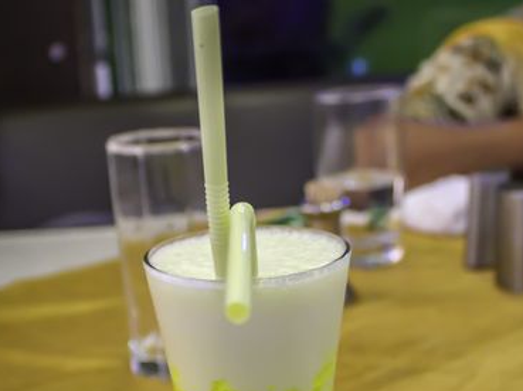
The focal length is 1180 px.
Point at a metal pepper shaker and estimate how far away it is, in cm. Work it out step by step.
Position in the image: (516, 237)
Edges: (515, 292), (518, 182)
Size in the image = √((518 − 515)² + (292 − 182)²) = 110 px
True size ≈ 7.2 cm
Distance from the camera = focal length × true size ÷ size in the image = 1180 × 7.2 ÷ 110 = 77.2 cm
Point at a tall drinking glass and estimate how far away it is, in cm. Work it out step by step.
Position in the image: (152, 218)
Edges: (138, 371), (160, 131)
Size in the image = √((160 − 138)² + (371 − 131)²) = 241 px
True size ≈ 14.3 cm
Distance from the camera = focal length × true size ÷ size in the image = 1180 × 14.3 ÷ 241 = 70.0 cm
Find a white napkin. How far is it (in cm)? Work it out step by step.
Position in the image: (438, 206)
Edges: (403, 218), (469, 194)
Size in the image = √((469 − 403)² + (218 − 194)²) = 70 px
True size ≈ 5.5 cm
Distance from the camera = focal length × true size ÷ size in the image = 1180 × 5.5 ÷ 70 = 92.7 cm
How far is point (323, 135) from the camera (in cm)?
89.1
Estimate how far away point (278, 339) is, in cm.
51.3
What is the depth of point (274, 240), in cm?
55.6
